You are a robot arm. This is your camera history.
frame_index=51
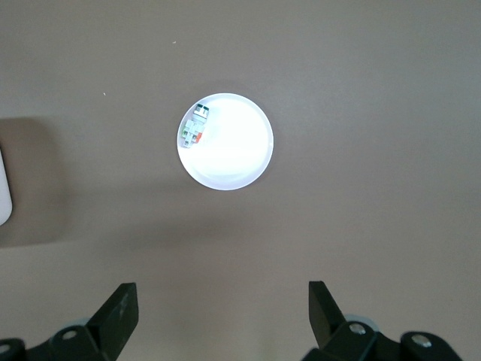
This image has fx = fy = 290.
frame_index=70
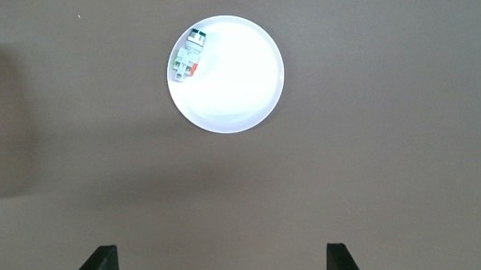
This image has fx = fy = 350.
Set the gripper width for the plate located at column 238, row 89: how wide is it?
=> 186 mm
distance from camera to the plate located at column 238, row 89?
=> 576 mm
